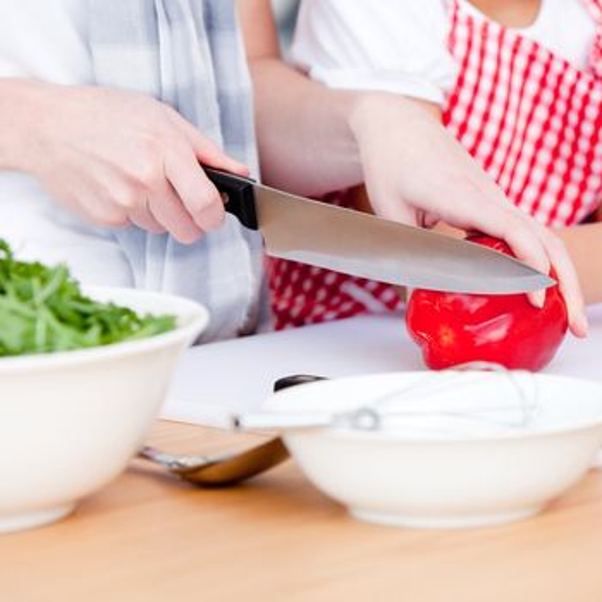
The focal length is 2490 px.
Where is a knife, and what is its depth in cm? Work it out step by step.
Pixel: (370, 243)
Opposite edges: (208, 178), (552, 284)
Span in the image = sqrt((552 - 208)**2 + (284 - 178)**2) = 360 px
Physical span ~ 19.8 cm
Depth = focal length * physical span / span in the image = 2490 * 19.8 / 360 = 136.9 cm
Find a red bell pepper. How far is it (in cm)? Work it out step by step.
Pixel: (487, 325)
Opposite edges: (406, 322), (566, 329)
Span in the image = sqrt((566 - 406)**2 + (329 - 322)**2) = 160 px
Physical span ~ 9.2 cm
Depth = focal length * physical span / span in the image = 2490 * 9.2 / 160 = 143.2 cm
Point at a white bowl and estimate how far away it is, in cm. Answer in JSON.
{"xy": [451, 448], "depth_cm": 111.8}
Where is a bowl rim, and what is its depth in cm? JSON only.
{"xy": [391, 437], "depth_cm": 111.4}
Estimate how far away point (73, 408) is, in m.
1.12
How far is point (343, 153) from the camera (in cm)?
166.5
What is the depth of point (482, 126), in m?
1.81
